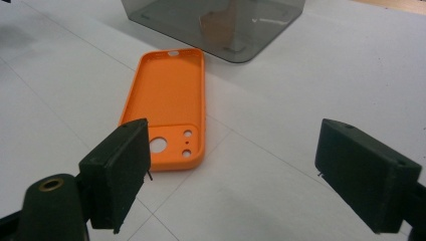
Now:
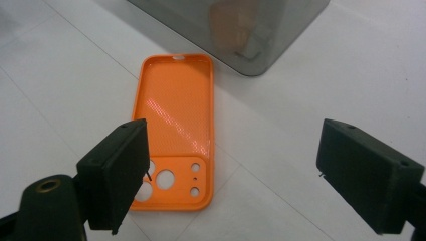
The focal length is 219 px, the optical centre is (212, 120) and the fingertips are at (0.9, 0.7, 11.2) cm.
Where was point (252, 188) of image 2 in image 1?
[244, 148]
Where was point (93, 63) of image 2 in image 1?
[97, 63]
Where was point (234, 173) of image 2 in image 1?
[226, 137]
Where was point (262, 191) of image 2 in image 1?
[254, 151]
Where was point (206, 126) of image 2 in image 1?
[198, 102]
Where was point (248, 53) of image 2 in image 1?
[235, 47]
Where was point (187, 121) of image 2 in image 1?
[180, 99]
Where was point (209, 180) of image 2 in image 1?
[200, 143]
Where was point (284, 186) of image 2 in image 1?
[276, 146]
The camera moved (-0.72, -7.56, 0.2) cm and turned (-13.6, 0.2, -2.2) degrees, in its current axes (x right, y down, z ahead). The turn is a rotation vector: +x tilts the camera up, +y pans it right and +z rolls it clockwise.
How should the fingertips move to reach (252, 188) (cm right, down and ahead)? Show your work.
Match in image 1: (244, 148)
Lens distortion: small
Without the rotation = (244, 148) rotated by (13.6, -0.2, 2.2) degrees = (243, 97)
Shift in y = 97 - 188 = -91 px
Pixels from centre = 97 - 120 = -23 px
Depth = (focal length * move down - pixels from centre * move ahead) / shift = (219 * (-7.56) - (-23) * 0.2) / (-91) = (-1655.64 - (-4.6)) / (-91) = -1651.04 / (-91) = 18.1 cm
Right of the camera = (x - centre x) * depth / focal length = (252 - 212) * 18.1 / 219 = 3.3 cm
Down from the camera = (y - centre y) * depth / focal length = (188 - 120) * 18.1 / 219 = 5.6 cm
From the fingertips = (right, down, depth) - fingertips = (3.3, 5.6, 18.1) - (0.9, 0.7, 11.2) = (2.4, 4.9, 6.9) cm
Between the fingers? no
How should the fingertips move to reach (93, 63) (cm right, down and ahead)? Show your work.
Match in image 1: (97, 63)
Lens distortion: small
Without the rotation = (97, 63) rotated by (13.6, -0.2, 2.2) degrees = (88, -3)
Shift in y = -3 - 63 = -66 px
Pixels from centre = -3 - 120 = -123 px
Depth = (focal length * move down - pixels from centre * move ahead) / shift = (219 * (-7.56) - (-123) * 0.2) / (-66) = (-1655.64 - (-24.6)) / (-66) = -1631.04 / (-66) = 24.7 cm
Right of the camera = (x - centre x) * depth / focal length = (93 - 212) * 24.7 / 219 = -13.4 cm
Down from the camera = (y - centre y) * depth / focal length = (63 - 120) * 24.7 / 219 = -6.4 cm
From the fingertips = (right, down, depth) - fingertips = (-13.4, -6.4, 24.7) - (0.9, 0.7, 11.2) = (-14.3, -7.1, 13.5) cm
Between the fingers? no
